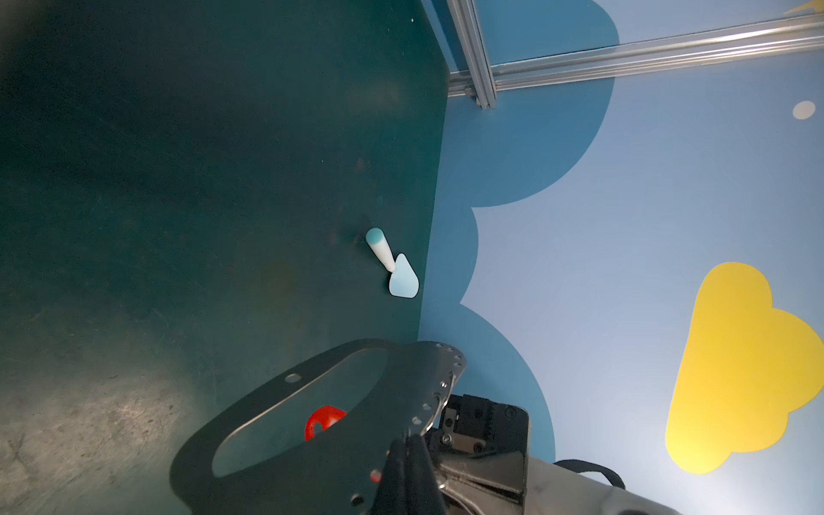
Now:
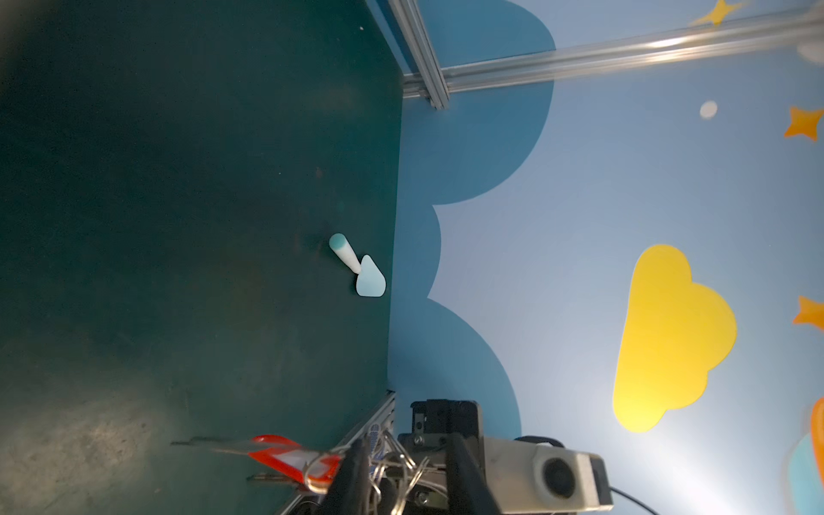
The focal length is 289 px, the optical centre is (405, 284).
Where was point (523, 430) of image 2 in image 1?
[558, 454]
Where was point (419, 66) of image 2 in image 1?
[469, 61]
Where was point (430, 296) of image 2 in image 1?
[463, 302]
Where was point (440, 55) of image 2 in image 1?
[490, 49]
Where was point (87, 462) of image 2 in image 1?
[113, 439]
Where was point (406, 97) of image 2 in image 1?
[450, 95]
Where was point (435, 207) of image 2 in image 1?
[474, 210]
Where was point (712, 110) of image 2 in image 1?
[809, 111]
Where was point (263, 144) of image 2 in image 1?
[308, 129]
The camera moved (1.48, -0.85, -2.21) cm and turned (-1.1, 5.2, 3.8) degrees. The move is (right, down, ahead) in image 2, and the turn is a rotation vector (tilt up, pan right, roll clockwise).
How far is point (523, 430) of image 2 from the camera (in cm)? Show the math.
In image 1: (558, 454)
Lens distortion: small, but non-square pixels can throw off triangulation
Depth by eye ≈ 67.5 cm
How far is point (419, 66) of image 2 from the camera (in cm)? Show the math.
In image 1: (469, 61)
Lens distortion: small, but non-square pixels can throw off triangulation
Depth by eye ≈ 54.0 cm
